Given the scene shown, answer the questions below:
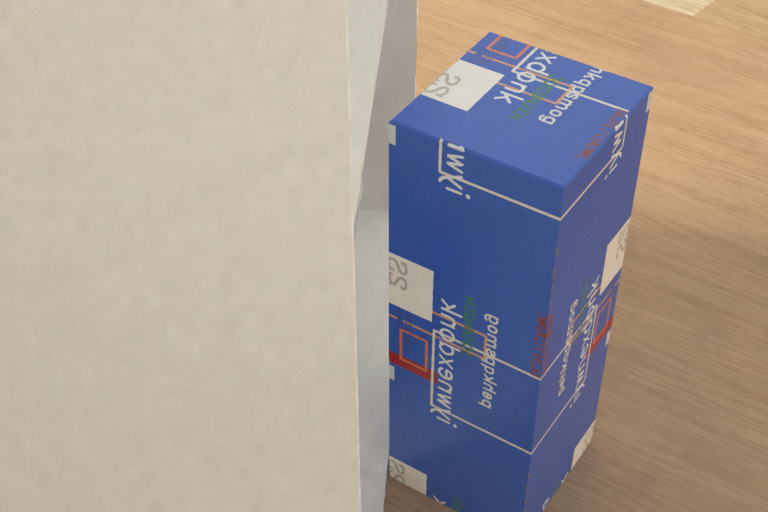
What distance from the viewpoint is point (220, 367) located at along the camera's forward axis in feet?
1.171

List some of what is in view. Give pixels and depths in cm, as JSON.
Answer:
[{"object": "box", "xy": [506, 270], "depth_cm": 45.0}]

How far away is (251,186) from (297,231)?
0.060ft

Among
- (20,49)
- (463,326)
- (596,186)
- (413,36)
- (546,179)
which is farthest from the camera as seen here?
(413,36)

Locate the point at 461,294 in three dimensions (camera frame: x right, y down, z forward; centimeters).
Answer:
(3.0, 1.5, 47.2)

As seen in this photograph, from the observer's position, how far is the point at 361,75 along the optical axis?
0.374 meters

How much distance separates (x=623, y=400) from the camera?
61.5 cm

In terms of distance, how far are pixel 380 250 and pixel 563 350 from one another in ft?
0.729

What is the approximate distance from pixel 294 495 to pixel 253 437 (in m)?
0.031

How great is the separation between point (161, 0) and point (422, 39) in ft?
1.991

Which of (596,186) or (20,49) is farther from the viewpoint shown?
(596,186)

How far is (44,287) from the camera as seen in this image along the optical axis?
340 mm

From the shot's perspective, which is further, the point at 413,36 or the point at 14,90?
the point at 413,36

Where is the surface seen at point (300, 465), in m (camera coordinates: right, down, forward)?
(-0.027, 0.067, 0.385)

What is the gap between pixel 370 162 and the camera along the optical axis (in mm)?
695

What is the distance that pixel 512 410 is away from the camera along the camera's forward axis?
496mm

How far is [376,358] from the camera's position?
630mm

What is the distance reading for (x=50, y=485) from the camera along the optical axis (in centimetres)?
40.3
